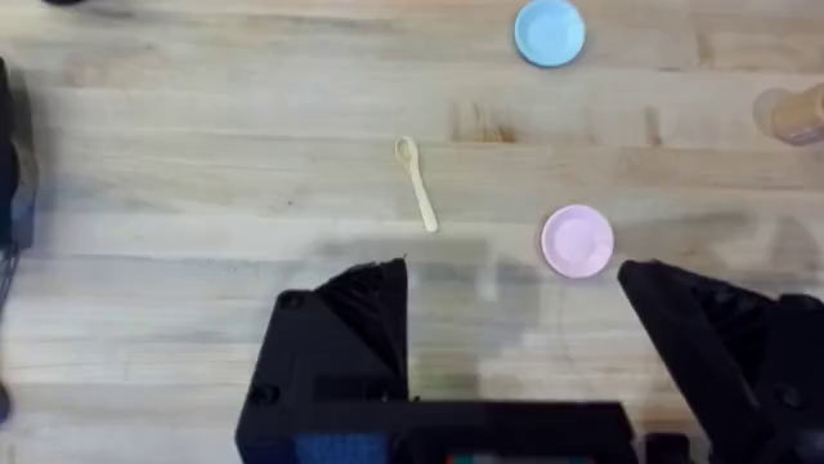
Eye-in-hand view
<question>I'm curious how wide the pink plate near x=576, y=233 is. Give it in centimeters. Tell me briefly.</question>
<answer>The width of the pink plate near x=576, y=233 is 7.8 centimeters.</answer>
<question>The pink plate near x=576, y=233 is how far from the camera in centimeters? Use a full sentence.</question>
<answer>The camera is separated from the pink plate near x=576, y=233 by 51.5 centimeters.</answer>
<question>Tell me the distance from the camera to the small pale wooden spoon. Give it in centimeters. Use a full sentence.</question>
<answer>In this image, the depth of the small pale wooden spoon is roughly 52.0 centimeters.</answer>
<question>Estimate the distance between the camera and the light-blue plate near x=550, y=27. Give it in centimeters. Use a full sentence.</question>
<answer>From the lens, the light-blue plate near x=550, y=27 is about 52.9 centimeters away.</answer>
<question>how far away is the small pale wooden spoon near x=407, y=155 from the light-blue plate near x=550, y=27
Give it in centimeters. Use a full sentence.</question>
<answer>The estimated distance from the small pale wooden spoon near x=407, y=155 to the light-blue plate near x=550, y=27 is 21.7 centimeters.</answer>
